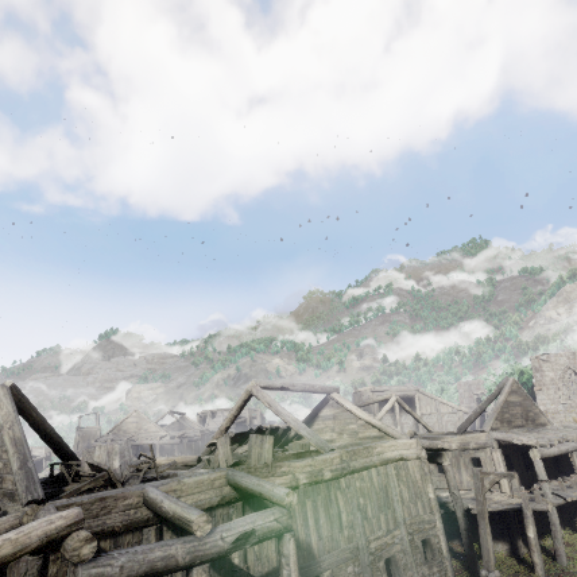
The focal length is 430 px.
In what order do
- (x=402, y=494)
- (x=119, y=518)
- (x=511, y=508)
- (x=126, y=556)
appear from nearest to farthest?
(x=126, y=556) < (x=119, y=518) < (x=402, y=494) < (x=511, y=508)

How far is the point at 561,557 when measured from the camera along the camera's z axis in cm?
1797

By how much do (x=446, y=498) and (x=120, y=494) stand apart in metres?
18.1

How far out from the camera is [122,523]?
9132mm

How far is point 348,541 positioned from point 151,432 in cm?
4758

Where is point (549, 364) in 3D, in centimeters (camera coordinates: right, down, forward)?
(2392, 734, 3806)

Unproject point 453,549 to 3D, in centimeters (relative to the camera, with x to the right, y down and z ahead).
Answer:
(877, 1399, 2117)

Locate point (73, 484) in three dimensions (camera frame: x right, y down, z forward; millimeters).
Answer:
(-5909, 5524, 11585)

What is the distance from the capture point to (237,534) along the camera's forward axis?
8.47m

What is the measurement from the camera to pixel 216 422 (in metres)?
74.2

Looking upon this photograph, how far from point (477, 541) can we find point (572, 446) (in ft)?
23.9

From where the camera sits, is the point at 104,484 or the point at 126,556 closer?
the point at 126,556

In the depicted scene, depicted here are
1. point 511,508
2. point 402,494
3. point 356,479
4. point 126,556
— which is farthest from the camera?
point 511,508

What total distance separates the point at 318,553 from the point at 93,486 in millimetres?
6783

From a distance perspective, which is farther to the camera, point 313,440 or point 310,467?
point 313,440

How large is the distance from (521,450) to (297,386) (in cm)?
1393

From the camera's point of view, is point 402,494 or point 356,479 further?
point 402,494

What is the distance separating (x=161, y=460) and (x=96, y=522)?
8832 mm

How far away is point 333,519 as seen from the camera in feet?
42.9

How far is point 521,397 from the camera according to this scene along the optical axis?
2555 centimetres

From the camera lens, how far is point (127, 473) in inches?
453

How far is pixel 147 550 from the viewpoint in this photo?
7.40 metres

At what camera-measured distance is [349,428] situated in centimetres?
2000
